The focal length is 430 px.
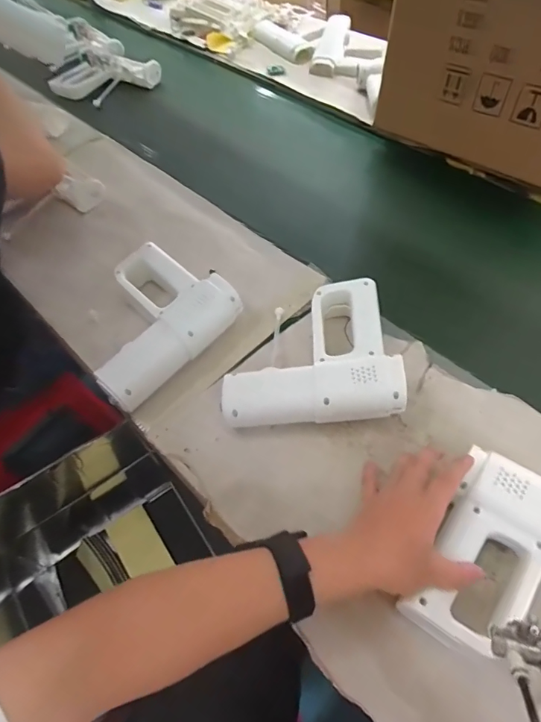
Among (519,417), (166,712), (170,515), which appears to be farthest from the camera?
(170,515)

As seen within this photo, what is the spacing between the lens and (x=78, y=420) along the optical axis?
1289mm

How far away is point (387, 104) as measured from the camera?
818 mm

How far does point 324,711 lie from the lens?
955 millimetres

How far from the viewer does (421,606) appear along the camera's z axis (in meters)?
0.375

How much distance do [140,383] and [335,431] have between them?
9.79 inches

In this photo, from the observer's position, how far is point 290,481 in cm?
50.5

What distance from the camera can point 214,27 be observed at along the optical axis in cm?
131.4

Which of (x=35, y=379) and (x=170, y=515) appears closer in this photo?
(x=35, y=379)

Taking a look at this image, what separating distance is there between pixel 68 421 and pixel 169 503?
0.389 meters

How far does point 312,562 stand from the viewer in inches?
14.65

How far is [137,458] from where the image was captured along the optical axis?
3.430 feet

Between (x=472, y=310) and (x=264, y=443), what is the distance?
0.518 metres

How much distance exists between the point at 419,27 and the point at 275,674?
102.4 centimetres

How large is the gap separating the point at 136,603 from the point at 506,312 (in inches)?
29.86

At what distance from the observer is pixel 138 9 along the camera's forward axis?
1.581m

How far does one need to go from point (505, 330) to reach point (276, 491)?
56.0cm

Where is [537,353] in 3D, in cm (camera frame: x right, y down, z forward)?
(48.5, -1.3, 78.8)

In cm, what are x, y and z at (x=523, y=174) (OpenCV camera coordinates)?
(41.1, -30.2, 70.5)

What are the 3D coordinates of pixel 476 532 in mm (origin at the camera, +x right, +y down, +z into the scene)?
(196, 163, 414)

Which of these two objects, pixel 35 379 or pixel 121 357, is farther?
pixel 35 379

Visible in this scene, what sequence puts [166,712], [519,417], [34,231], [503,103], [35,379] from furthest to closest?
1. [35,379]
2. [34,231]
3. [503,103]
4. [166,712]
5. [519,417]

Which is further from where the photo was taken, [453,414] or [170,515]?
[170,515]
